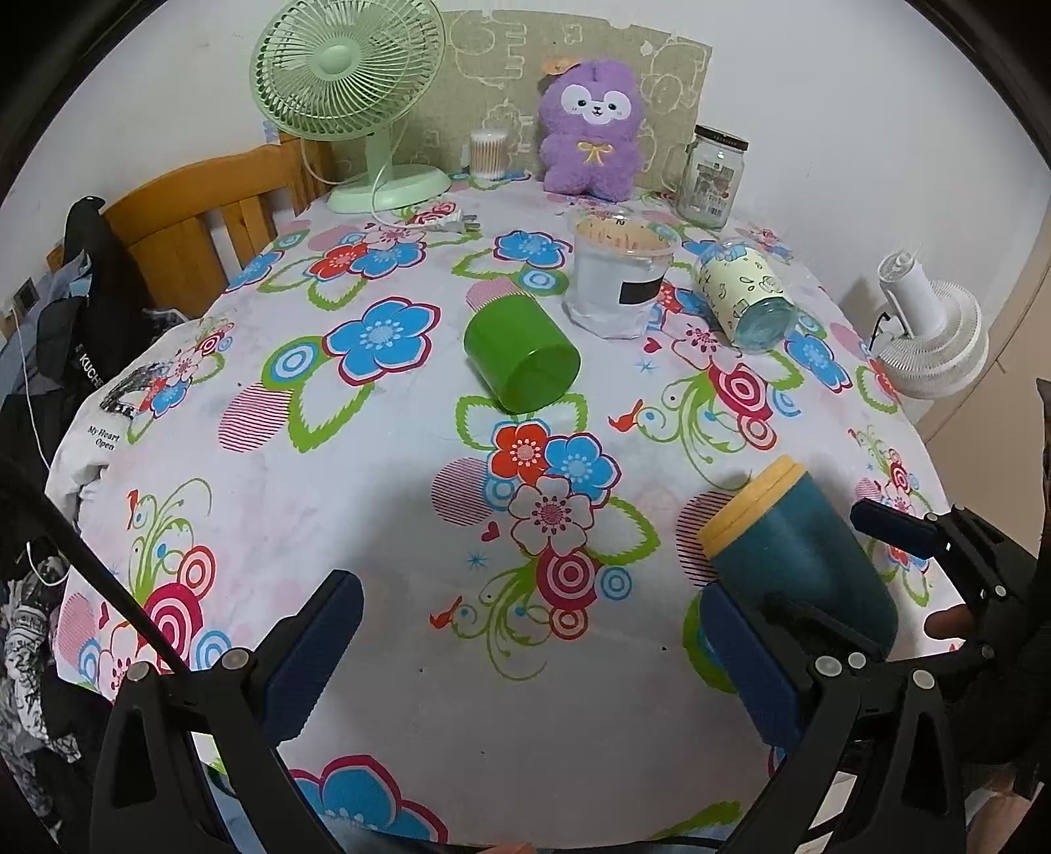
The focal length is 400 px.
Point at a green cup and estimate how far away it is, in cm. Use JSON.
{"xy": [523, 352], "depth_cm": 19.5}
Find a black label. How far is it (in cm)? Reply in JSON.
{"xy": [640, 292], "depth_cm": 24.1}
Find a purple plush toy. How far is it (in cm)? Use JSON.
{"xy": [592, 129], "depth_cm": 38.3}
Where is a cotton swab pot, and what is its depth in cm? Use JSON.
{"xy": [490, 155], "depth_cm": 45.7}
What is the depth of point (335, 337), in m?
0.264
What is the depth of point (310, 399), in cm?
22.9
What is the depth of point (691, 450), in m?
0.224
